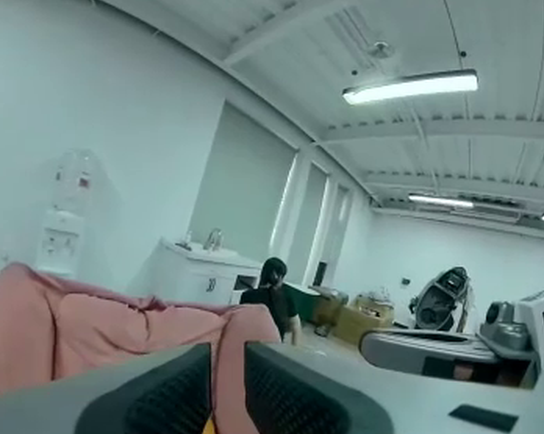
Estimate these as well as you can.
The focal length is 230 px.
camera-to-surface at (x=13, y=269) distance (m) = 0.28
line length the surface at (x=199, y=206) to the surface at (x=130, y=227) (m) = 0.85
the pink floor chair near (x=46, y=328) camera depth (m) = 0.28
